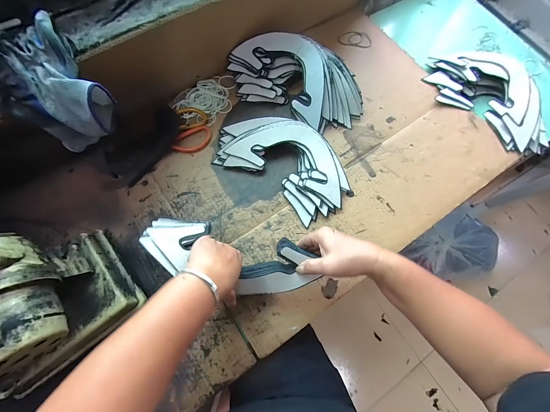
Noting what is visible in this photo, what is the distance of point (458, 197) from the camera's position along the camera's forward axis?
1.619 ft

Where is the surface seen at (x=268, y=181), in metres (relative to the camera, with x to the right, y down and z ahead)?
(-0.014, -0.051, 0.511)

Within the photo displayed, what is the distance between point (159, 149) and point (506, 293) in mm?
1602

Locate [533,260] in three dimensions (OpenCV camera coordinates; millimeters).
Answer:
(1265, 265, 1190)

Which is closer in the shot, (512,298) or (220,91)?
(220,91)

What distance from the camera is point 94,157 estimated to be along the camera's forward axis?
50.6cm

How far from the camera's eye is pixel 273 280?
1.278 feet

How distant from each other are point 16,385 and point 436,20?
4.054ft

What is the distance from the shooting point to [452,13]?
27.78 inches

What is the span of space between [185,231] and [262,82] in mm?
368

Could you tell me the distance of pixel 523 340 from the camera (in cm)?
26.6

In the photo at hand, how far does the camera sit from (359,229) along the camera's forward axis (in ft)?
1.572

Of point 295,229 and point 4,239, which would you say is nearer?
point 4,239

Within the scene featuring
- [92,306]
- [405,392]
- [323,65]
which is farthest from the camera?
[405,392]

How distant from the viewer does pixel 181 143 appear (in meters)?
0.527

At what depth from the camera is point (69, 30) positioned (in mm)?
417

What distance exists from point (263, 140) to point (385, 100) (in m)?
0.317

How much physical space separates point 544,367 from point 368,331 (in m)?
0.964

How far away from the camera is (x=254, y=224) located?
1.580ft

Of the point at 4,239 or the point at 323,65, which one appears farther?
the point at 323,65

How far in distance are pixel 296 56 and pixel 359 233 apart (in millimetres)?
396

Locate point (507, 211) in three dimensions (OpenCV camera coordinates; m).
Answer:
(1.201, 0.031, 1.253)

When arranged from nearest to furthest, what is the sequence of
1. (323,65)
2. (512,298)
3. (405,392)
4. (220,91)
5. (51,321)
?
(51,321) → (323,65) → (220,91) → (405,392) → (512,298)
